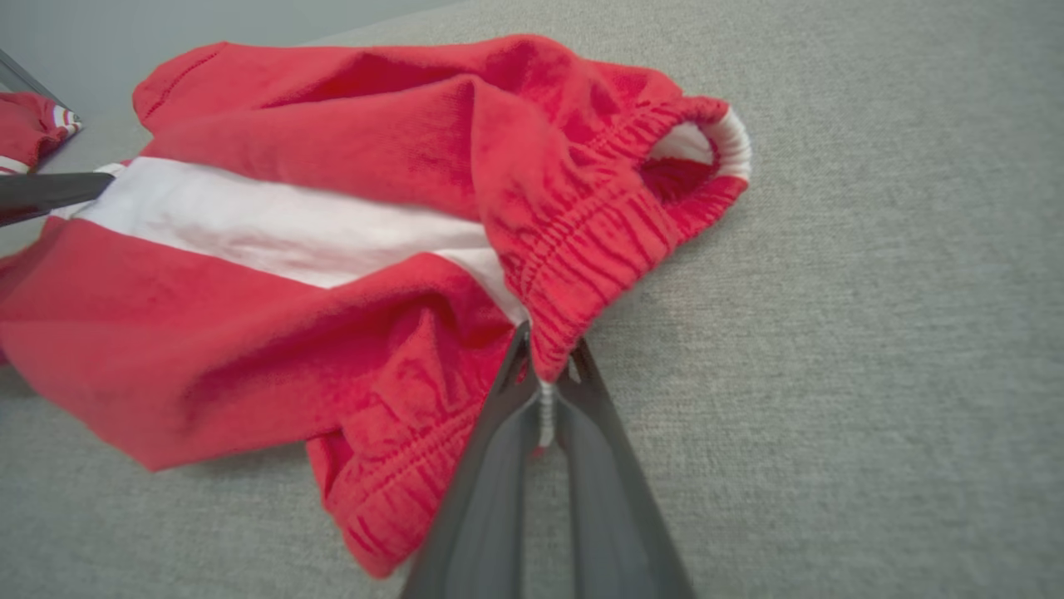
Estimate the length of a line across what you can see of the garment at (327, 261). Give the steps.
True size ≈ 16.6 cm
Edges: (143, 463), (534, 36)
Apparent size = √((534 - 143)² + (463 - 36)²) = 579 px
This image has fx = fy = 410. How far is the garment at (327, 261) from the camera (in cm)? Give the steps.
Depth = focal length · true size / apparent size = 410 · 16.6 / 579 = 11.8 cm
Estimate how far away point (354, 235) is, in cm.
11.6
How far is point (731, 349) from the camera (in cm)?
10.7
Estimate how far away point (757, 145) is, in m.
0.140
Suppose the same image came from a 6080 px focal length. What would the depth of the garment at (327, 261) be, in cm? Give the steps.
Depth = focal length · true size / apparent size = 6080 · 16.6 / 579 = 174.3 cm
